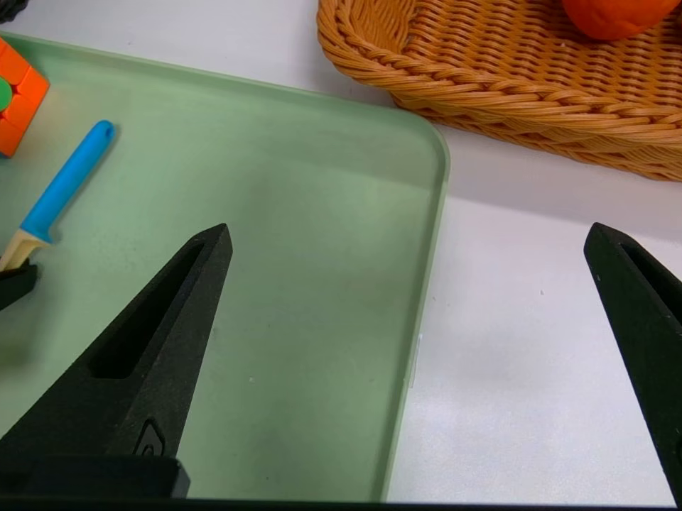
camera range to the pale green tray located at (307, 235) (cm) ... 27.2
closest between the point at (295, 125) and the point at (439, 456) ... point at (439, 456)
depth at the point at (538, 211) (cm) ... 27.2
Euclidean distance the pale green tray located at (307, 235) to the point at (295, 125) (cm) ... 7.3
the point at (377, 397) ↔ the point at (439, 456) distance (cm) ... 4.4
real distance the point at (41, 384) to the point at (538, 211) (cm) ... 29.7
distance camera to the point at (41, 384) (cm) ... 25.7
